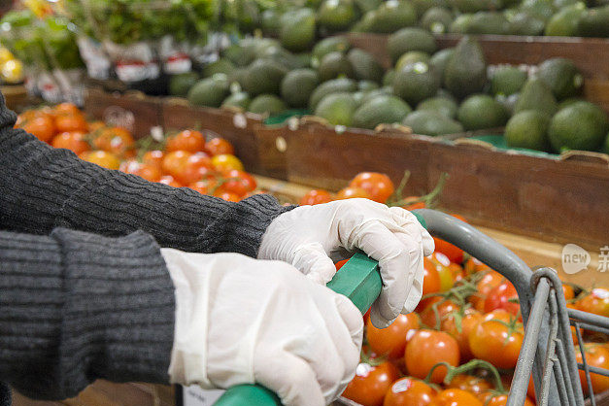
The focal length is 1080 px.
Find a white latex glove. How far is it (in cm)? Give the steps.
Pixel: (261, 330)
Opposite edges: (162, 254), (353, 375)
Span in the image = √((353 - 162)² + (375 - 254)²) = 226 px
Real span ≈ 16.1 cm
Depth = focal length × real span / span in the image = 1080 × 16.1 / 226 = 76.9 cm
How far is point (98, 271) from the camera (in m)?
0.77
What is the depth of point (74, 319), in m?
0.76
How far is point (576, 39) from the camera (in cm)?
176.7
